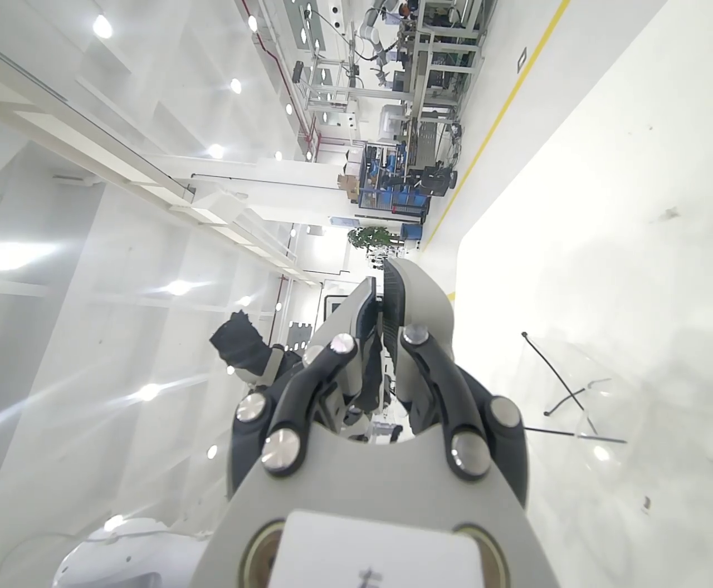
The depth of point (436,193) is thirteen feet.
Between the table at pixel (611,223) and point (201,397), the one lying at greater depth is point (201,397).
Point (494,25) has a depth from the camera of nine feet.
